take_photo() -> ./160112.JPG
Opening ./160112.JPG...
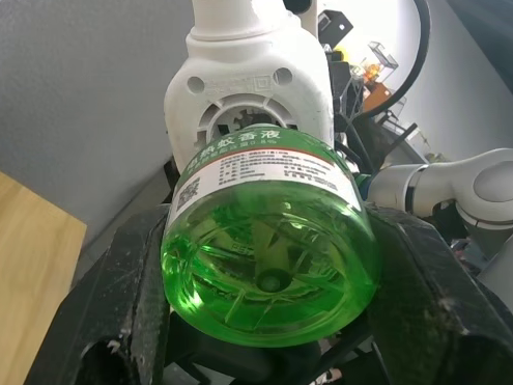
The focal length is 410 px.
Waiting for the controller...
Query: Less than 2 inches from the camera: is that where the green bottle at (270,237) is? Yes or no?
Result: No
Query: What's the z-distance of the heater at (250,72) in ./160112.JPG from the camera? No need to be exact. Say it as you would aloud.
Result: Five inches
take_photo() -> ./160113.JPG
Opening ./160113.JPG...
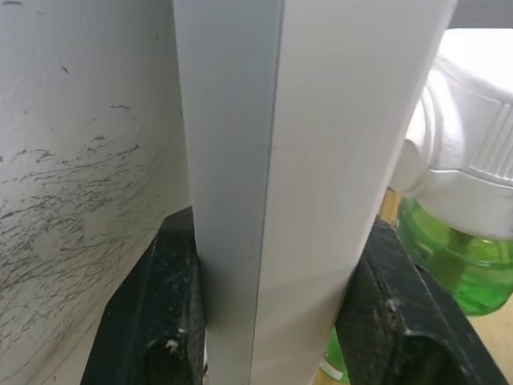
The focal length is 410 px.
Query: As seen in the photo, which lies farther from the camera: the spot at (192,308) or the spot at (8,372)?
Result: The spot at (8,372)
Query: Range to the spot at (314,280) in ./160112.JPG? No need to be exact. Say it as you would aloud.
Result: Three inches
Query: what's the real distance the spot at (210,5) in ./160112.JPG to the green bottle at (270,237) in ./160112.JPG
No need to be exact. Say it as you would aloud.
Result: Three inches
